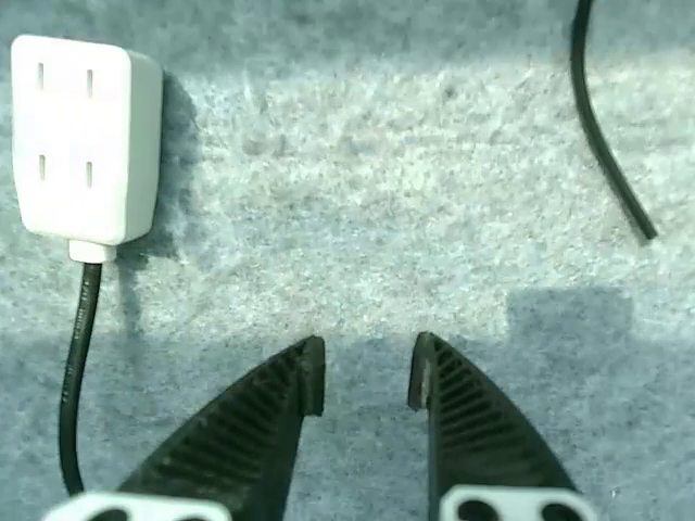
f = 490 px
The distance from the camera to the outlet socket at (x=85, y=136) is 0.119 m.
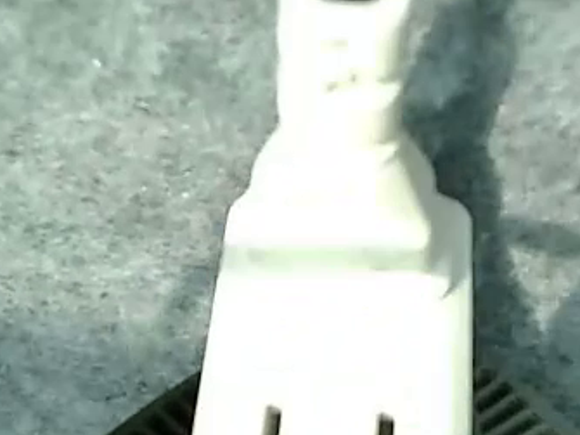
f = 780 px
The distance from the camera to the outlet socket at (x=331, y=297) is 0.100 m.
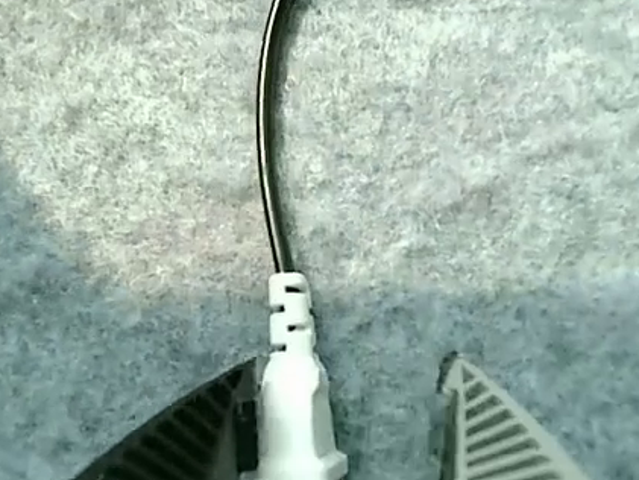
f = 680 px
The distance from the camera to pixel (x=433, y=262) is 0.130 m.
